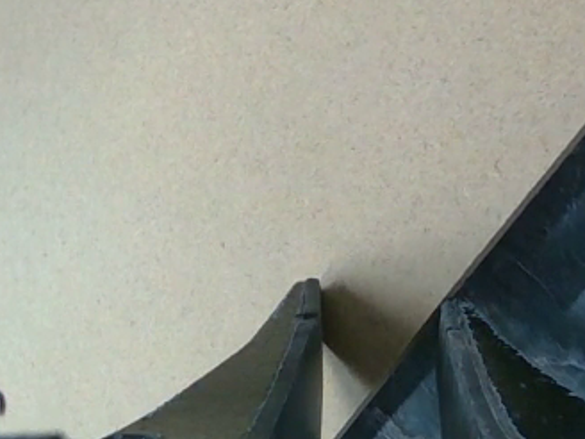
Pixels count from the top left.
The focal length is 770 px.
From the lens, the spot at pixel [471, 198] is about 13.8 centimeters away.
The distance from the camera to the spot at pixel [337, 195] is 16.0 centimeters.
The depth of the spot at pixel [268, 422] is 8.3 centimeters.
Relative to the camera, the spot at pixel [16, 341] sits at a depth of 25.5 centimeters.
The segment joining the spot at pixel [379, 191] and the spot at pixel [337, 195] has a length of 1.1 centimeters.
